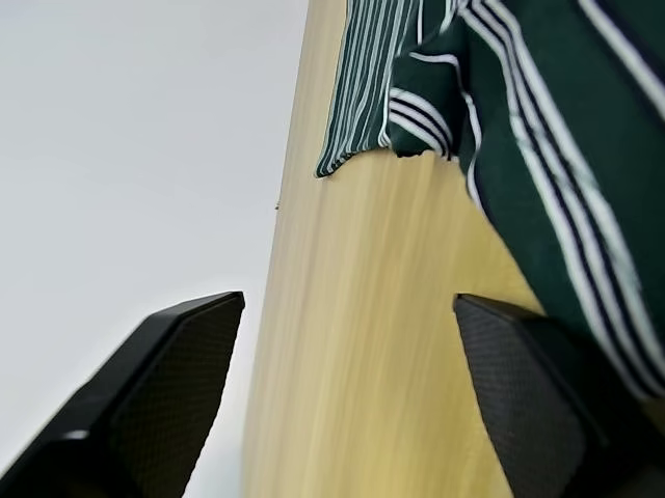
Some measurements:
Query: Estimate depth: the point at (413, 198). No need to be exact.
Result: 172 millimeters
Query: Checking: how far is the point at (510, 118) from my camera right now? No need to be exact.
Result: 98 millimeters
Query: Where along the depth axis is the point at (579, 141), counting from the camera? No need to be exact.
Result: 80 millimeters
Query: How far back from the lens is the point at (537, 30)? No need to be exact.
Result: 89 millimeters
Query: does the point at (643, 399) sit closer to the lens than the point at (436, 349) does
(yes/no)
Result: yes
Query: Distance from camera to the point at (566, 158): does it exceed 200 millimeters? (yes/no)
Result: no
Query: What's the distance between the point at (643, 399) and the point at (436, 349)? No need to be exact.
Result: 74 millimeters
